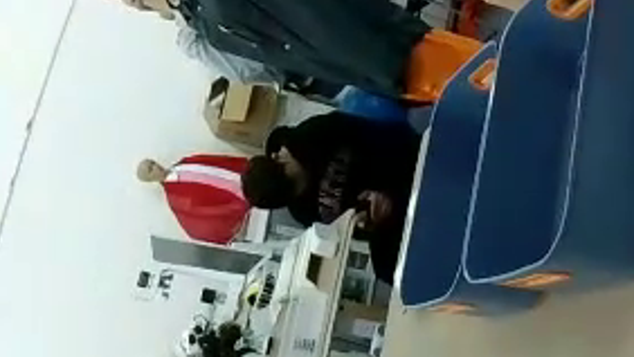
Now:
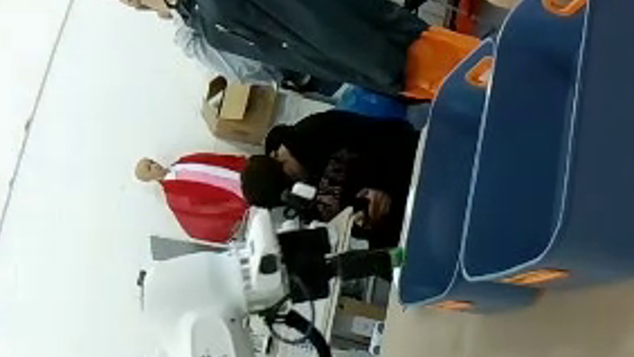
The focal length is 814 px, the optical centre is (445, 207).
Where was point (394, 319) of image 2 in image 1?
[395, 322]
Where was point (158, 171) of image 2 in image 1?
[159, 172]
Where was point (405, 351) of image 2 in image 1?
[406, 353]
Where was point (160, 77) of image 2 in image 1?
[162, 78]
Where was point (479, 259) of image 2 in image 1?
[482, 261]
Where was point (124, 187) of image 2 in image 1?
[126, 188]
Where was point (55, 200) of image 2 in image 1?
[55, 200]
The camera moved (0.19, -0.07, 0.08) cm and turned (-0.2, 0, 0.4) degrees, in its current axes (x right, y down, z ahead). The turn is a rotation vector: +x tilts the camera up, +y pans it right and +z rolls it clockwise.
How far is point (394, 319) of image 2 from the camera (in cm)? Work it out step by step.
Same point in image 1: (395, 322)
Lens distortion: small
With the camera's turn undone = (395, 322) rotated by (0.2, 0, -0.4) degrees = (396, 319)
Shift in x = 396 − 394 = 2 px, too small to triangulate
Depth ≈ 125.4 cm
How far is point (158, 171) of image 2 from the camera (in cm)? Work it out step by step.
Same point in image 1: (159, 172)
Lens distortion: too large to triangulate
Depth ≈ 484.6 cm
